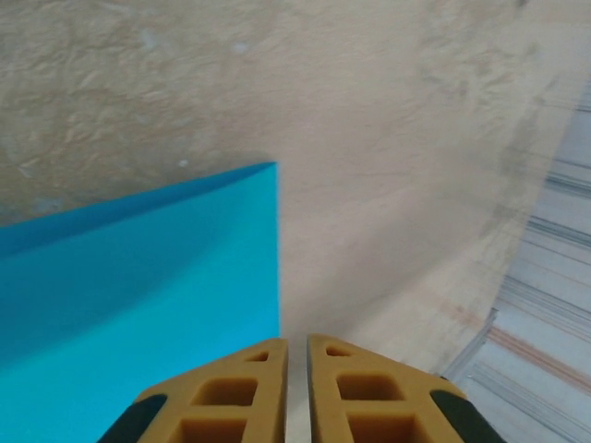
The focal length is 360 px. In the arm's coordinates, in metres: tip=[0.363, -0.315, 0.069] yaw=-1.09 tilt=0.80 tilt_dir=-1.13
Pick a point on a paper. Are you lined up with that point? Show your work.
Paper: at (138, 304)
Spot straight below the gripper: (197, 274)
Gap right in the image ≈ -0.021 m
Gap up in the image ≈ -0.001 m
Image right, in the arm's axes = (cos(yaw), sin(yaw)) = (cos(-1.09), sin(-1.09)) = (0.462, -0.887)
Image up, in the arm's axes = (-sin(yaw), cos(yaw)) = (0.887, 0.462)
Move = gap right × image right + gap up × image up = -0.021 × (0.462, -0.887) + (-0.001) × (0.887, 0.462) = (-0.011, 0.018) m
Target = tip + move = (0.363, -0.315) + (-0.011, 0.018) = (0.352, -0.297) m
Length of the move = √((-0.011)² + 0.018²) = 0.021 m
Lined up (within 0.02 m)? 0.021 ≥ 0.02, so no
